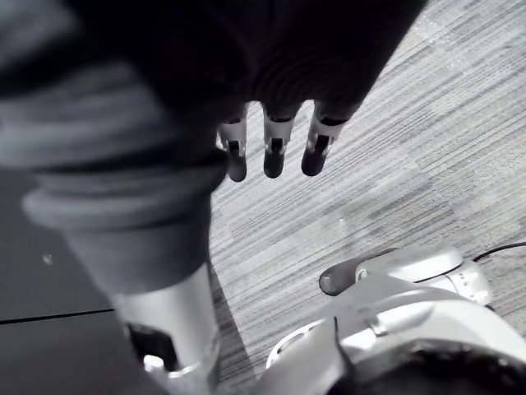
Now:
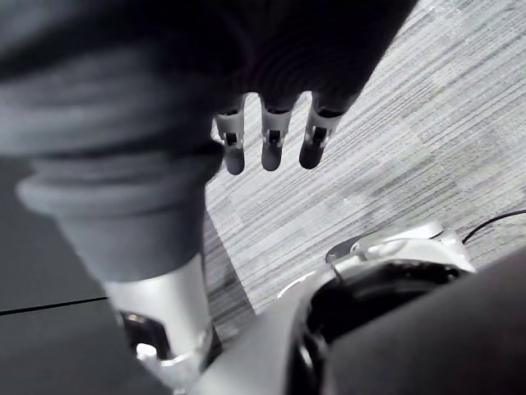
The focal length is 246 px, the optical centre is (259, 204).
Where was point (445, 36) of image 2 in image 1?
[444, 68]
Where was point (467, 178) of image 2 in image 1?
[464, 206]
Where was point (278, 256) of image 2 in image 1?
[268, 275]
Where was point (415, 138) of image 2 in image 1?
[413, 164]
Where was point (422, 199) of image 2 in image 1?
[419, 225]
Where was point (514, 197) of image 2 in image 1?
[511, 228]
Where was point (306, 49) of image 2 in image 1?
on the gripper
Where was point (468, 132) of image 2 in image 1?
[465, 161]
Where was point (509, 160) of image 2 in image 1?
[505, 192]
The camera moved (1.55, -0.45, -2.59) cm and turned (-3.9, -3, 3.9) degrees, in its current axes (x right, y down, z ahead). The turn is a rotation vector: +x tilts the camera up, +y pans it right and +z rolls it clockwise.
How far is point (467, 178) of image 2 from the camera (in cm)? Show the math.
Same point in image 1: (464, 206)
Lens distortion: small
Without the rotation = (464, 206) rotated by (3.9, 3, -3.9) degrees = (487, 174)
Shift in x = 487 − 467 = 20 px
Pixels from centre = 487 − 259 = 228 px
Depth = (focal length × move right − pixels from centre × move ahead) ÷ shift = (246 × 1.55 − 228 × (-2.59)) ÷ 20 = (381.3 − (-590.52)) ÷ 20 = 971.82 ÷ 20 = 48.6 cm
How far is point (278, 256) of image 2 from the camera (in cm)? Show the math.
Same point in image 1: (268, 275)
Lens distortion: small
Without the rotation = (268, 275) rotated by (3.9, 3, -3.9) degrees = (285, 256)
Shift in x = 285 − 278 = 7 px, too small to triangulate
Estimated depth ≈ 62.5 cm
